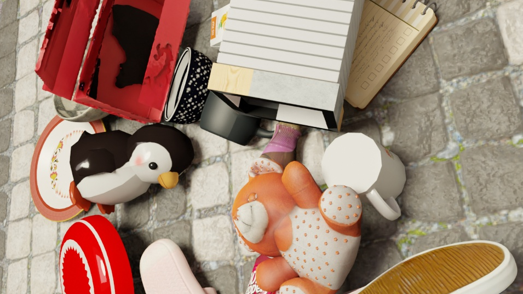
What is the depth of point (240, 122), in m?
0.701
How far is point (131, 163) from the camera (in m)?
0.734
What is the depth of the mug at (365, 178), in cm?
60.7
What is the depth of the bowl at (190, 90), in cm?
79.7
